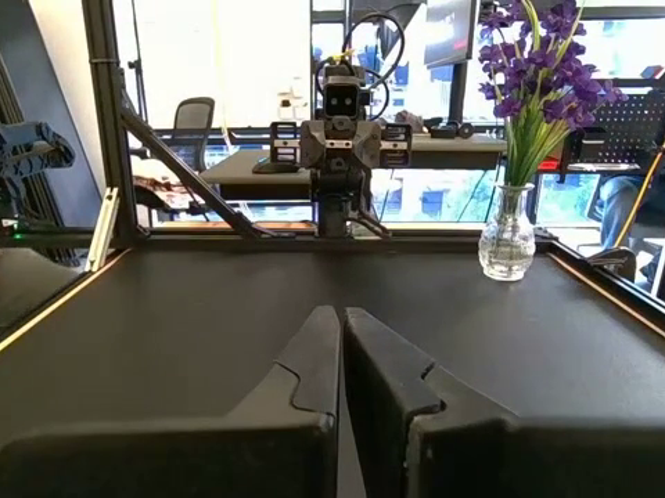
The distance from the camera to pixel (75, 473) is 35 millimeters.
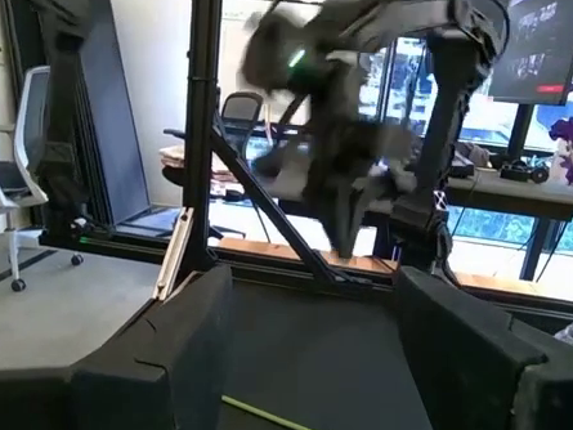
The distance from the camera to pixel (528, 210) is 945 millimeters.
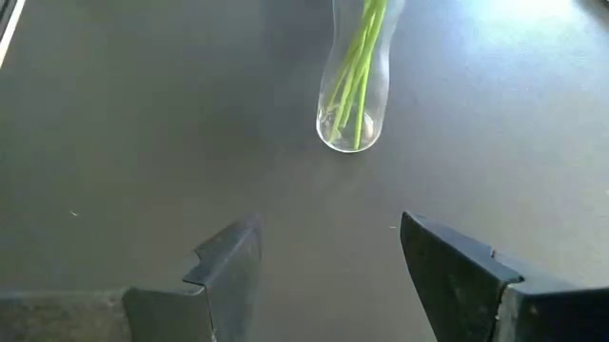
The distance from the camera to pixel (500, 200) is 251 millimeters.
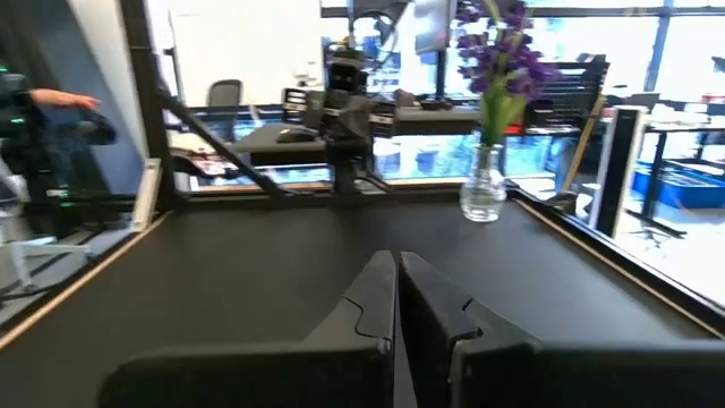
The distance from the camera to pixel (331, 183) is 824 millimeters.
